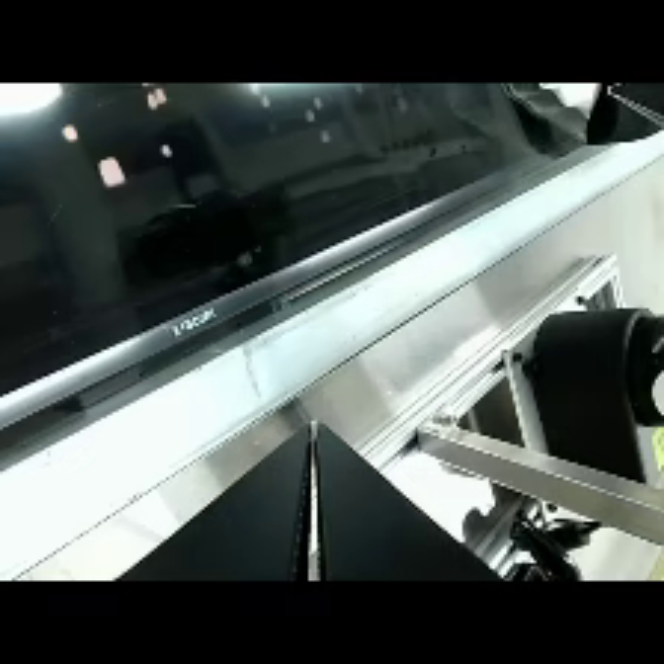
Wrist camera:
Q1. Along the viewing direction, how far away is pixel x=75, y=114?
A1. Approximately 0.295 m

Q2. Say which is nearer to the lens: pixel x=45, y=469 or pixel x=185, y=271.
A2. Pixel x=45, y=469

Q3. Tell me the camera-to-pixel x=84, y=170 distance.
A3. Approximately 0.297 m

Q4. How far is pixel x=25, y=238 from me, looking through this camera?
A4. Approximately 0.279 m

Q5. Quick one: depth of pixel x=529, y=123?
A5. Approximately 0.573 m

